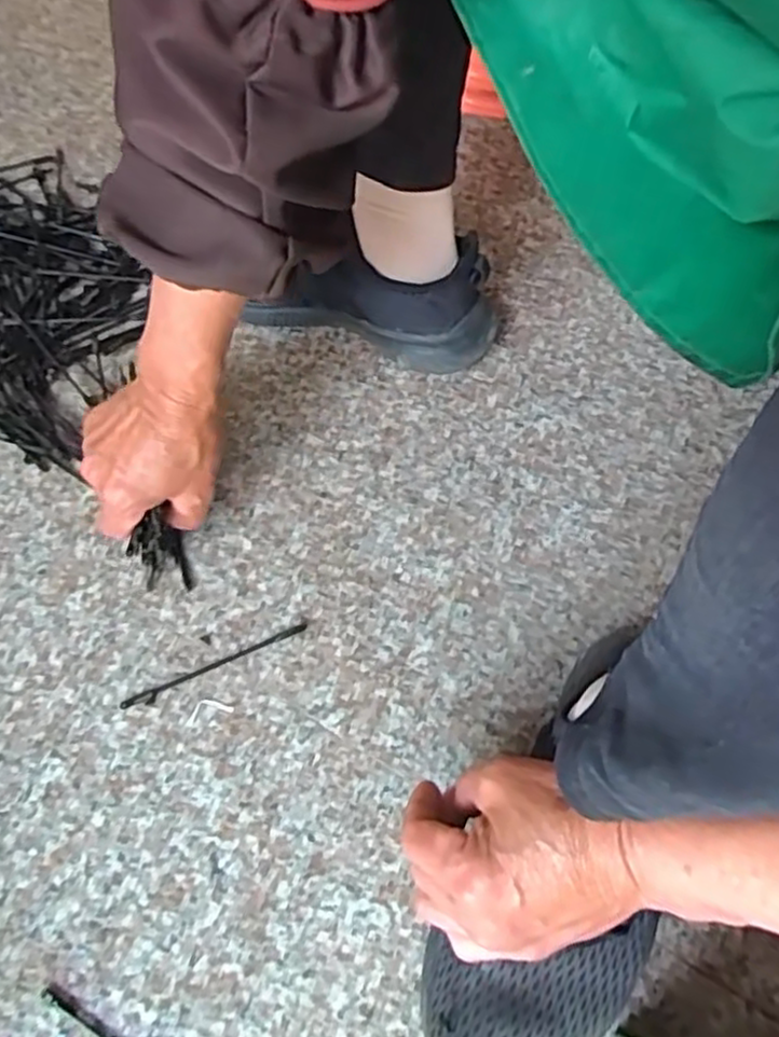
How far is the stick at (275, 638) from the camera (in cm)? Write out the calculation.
Edge pixels: (121, 708), (307, 626)
Real size ≈ 12.5 cm
Apparent size = √((307 − 121)² + (708 − 626)²) = 203 px
Focal length ≈ 760 px
Distance from the camera = focal length × real size / apparent size = 760 × 12.5 / 203 = 46.8 cm
